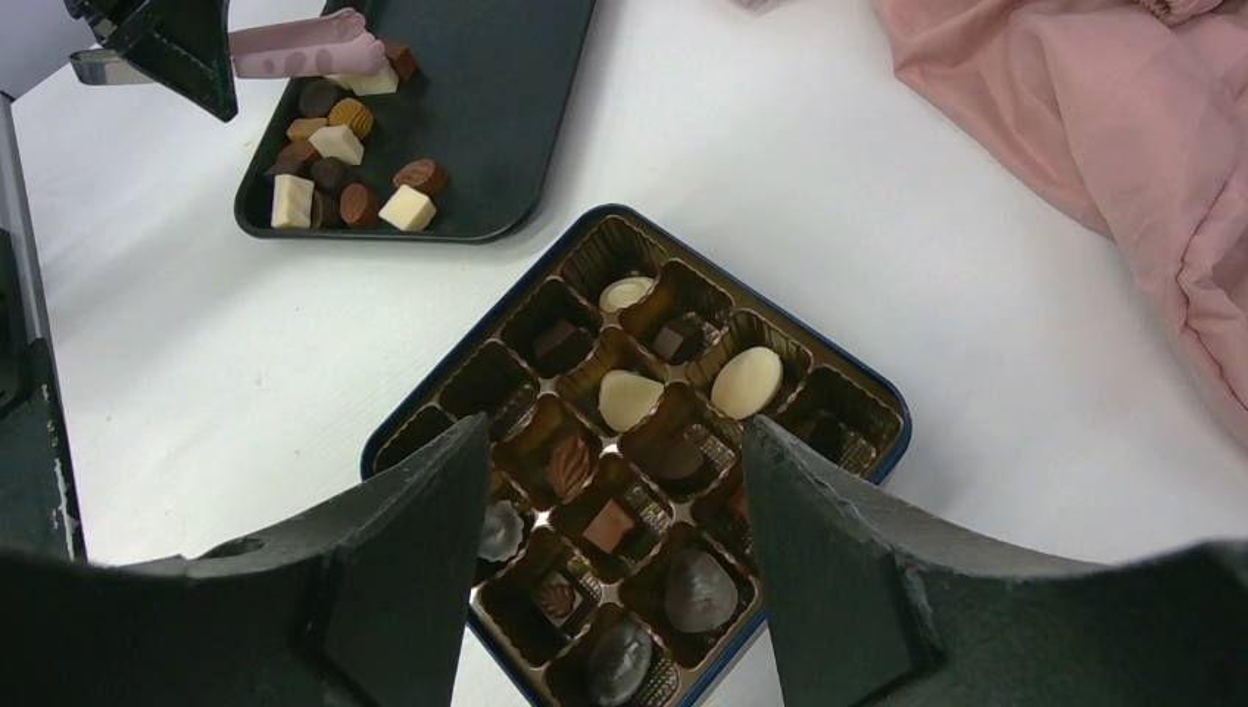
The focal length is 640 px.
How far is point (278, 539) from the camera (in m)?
0.077
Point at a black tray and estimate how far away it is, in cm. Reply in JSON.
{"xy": [474, 114], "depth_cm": 44.9}
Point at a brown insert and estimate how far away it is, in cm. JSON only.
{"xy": [643, 589], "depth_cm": 26.2}
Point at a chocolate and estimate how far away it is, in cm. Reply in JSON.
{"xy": [565, 342], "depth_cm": 32.5}
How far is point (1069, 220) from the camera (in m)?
0.309
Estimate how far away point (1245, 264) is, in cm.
24.9
